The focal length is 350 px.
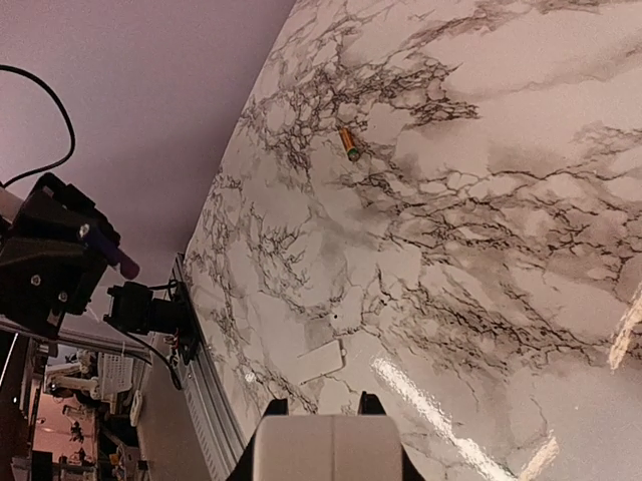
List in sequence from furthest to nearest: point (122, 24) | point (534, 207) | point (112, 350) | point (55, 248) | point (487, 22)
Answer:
1. point (112, 350)
2. point (122, 24)
3. point (487, 22)
4. point (534, 207)
5. point (55, 248)

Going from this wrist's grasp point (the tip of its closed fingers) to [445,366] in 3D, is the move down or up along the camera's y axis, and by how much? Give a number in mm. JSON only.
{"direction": "down", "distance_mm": 26}

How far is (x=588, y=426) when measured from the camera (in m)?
0.11

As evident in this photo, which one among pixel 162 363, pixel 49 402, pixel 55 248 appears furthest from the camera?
pixel 49 402

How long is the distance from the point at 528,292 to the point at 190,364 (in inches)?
20.91

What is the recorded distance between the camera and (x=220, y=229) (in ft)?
1.87

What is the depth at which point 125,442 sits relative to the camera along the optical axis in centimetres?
265.7

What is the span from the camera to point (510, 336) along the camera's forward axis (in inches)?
6.35

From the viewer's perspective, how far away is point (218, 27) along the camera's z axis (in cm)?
63.6

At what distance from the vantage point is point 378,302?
24.8cm

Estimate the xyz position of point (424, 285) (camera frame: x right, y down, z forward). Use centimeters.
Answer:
(7.4, 3.1, 21.9)

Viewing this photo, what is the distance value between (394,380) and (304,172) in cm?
24.8

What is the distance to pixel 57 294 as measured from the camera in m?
0.17

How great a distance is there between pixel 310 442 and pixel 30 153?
787mm

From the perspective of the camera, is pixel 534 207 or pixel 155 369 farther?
pixel 155 369

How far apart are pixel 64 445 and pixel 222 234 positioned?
3.69m

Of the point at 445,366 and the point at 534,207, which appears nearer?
the point at 534,207

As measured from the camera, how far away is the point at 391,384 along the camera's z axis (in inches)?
8.56

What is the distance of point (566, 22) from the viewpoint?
158mm

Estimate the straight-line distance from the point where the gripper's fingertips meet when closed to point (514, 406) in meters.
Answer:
0.12

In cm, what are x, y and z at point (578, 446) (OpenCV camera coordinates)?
(12.7, 10.0, 11.0)

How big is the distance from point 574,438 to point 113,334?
92.2 centimetres

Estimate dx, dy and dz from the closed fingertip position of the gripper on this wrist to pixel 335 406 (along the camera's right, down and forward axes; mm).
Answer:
(16, 83, 159)

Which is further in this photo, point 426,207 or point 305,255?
point 305,255

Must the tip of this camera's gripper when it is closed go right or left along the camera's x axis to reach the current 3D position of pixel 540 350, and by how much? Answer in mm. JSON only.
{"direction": "right", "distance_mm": 114}

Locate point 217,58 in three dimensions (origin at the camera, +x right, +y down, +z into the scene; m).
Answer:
(-0.207, -0.388, 0.660)

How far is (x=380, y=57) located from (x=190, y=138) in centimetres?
50.3
